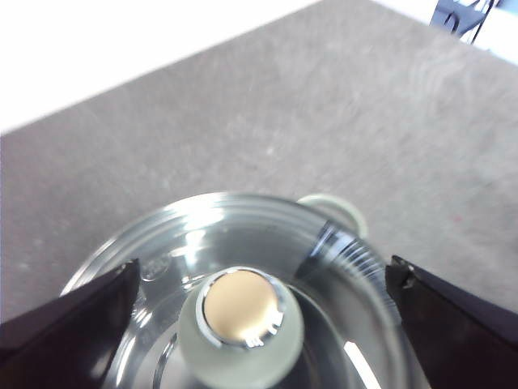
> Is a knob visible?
yes
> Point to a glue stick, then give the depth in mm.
no glue stick visible
